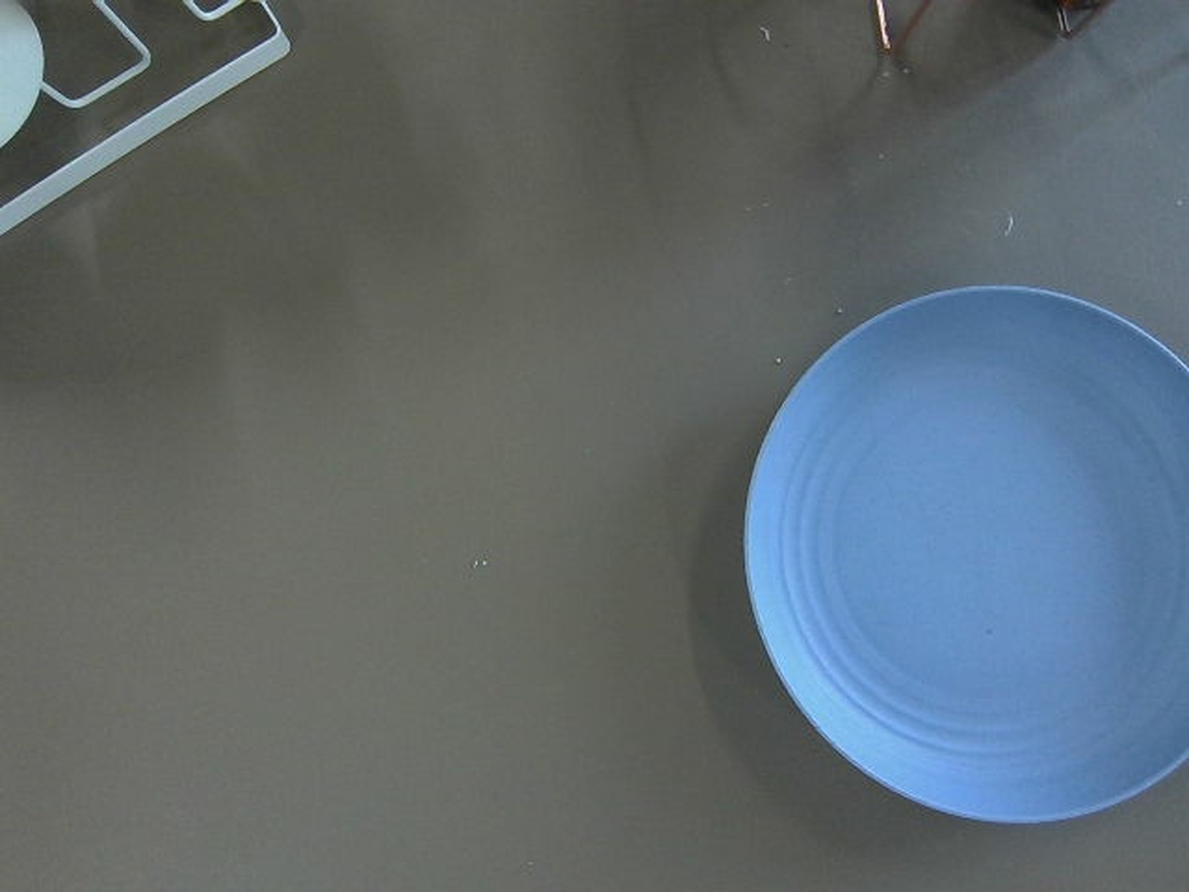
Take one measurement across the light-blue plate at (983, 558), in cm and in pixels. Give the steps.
Physical size: about 22.5 cm
Opposite edges: (966, 288), (966, 816)
Size in pixels = 816 - 288 = 528 px
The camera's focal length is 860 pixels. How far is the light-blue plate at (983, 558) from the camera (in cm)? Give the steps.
Distance from the camera = focal length * physical size / size in pixels = 860 * 22.5 / 528 = 36.6 cm
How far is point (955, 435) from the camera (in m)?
0.397
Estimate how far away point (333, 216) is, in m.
0.401
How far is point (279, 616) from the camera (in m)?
0.384
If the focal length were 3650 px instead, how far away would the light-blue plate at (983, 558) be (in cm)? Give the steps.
Distance from the camera = focal length * physical size / size in pixels = 3650 * 22.5 / 528 = 155.5 cm
